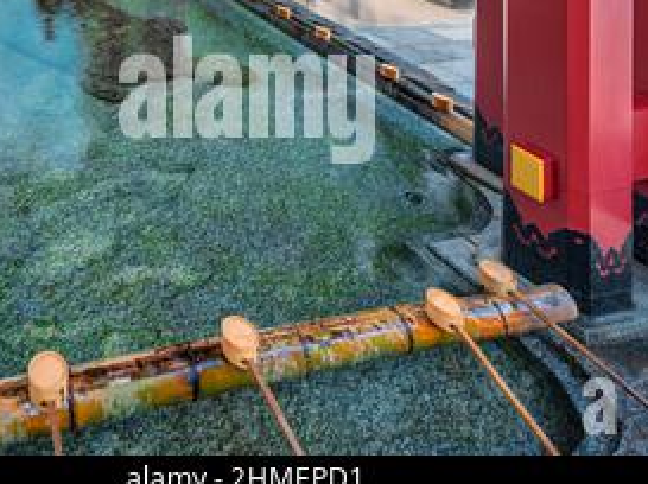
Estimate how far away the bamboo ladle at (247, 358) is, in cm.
197.1
